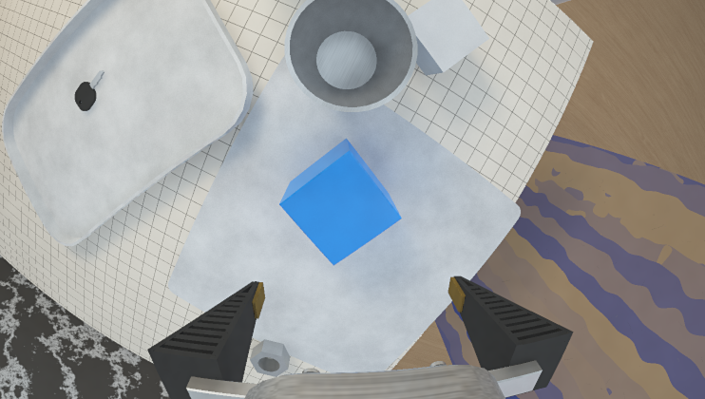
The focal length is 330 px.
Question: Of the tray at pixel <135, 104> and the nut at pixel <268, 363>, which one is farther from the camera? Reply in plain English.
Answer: The nut is deeper.

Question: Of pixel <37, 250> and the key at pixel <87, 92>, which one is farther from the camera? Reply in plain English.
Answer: Pixel <37, 250> is deeper.

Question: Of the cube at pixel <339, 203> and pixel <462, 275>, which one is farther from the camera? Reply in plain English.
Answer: Pixel <462, 275> is deeper.

